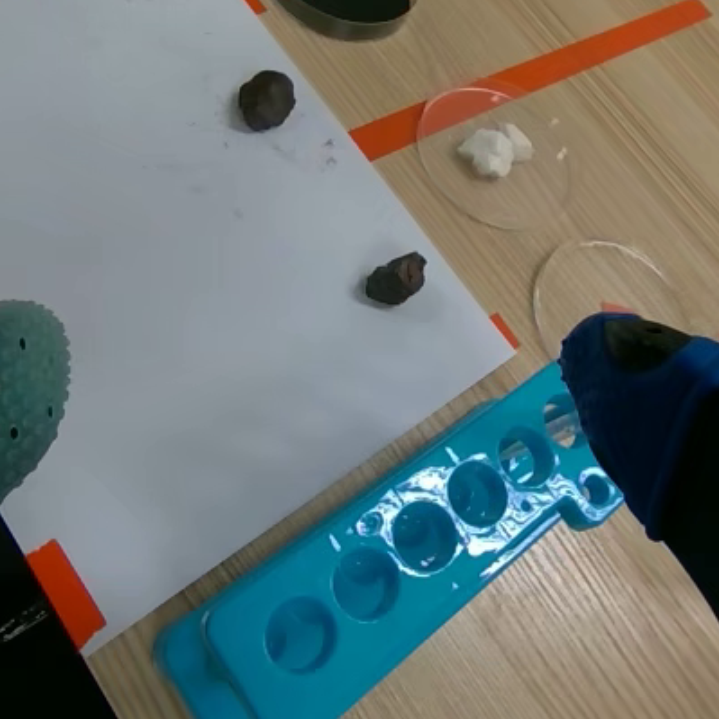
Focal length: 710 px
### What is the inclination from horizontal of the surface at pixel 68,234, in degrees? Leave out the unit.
1

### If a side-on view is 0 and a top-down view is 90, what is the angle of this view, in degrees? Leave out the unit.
63

